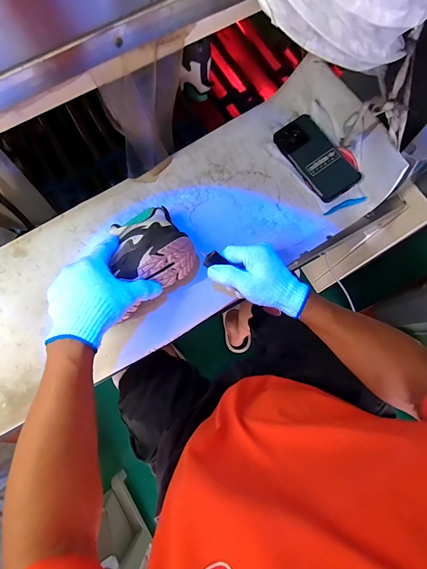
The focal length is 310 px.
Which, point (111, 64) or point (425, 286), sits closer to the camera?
point (111, 64)

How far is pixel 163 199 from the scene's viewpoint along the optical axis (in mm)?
568

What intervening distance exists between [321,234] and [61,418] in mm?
478

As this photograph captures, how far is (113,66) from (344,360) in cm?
51.2

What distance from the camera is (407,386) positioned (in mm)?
419

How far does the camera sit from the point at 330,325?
44.9 centimetres

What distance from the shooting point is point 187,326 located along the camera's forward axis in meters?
0.53

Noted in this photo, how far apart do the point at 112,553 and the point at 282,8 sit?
125.4cm

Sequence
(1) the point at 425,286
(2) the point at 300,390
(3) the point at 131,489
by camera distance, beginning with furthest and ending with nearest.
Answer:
(3) the point at 131,489, (1) the point at 425,286, (2) the point at 300,390

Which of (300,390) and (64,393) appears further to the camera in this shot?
(300,390)

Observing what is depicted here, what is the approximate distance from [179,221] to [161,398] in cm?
34.6

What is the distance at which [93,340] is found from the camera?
0.38 meters

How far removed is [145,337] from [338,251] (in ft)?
1.73

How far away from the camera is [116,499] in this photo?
3.400 ft

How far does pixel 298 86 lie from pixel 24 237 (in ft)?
1.93

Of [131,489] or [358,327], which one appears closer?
[358,327]

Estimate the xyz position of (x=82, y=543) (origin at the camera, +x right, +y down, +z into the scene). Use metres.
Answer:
(-0.131, 0.259, 0.308)

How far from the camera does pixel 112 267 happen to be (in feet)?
1.46

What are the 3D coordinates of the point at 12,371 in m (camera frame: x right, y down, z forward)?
(-0.331, 0.143, 0.510)

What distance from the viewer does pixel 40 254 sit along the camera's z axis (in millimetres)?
560

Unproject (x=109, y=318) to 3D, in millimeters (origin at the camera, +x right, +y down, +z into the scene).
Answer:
(-134, 44, 396)

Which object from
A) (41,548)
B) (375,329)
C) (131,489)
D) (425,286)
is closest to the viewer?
(41,548)

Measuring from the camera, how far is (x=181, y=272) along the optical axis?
48.2cm
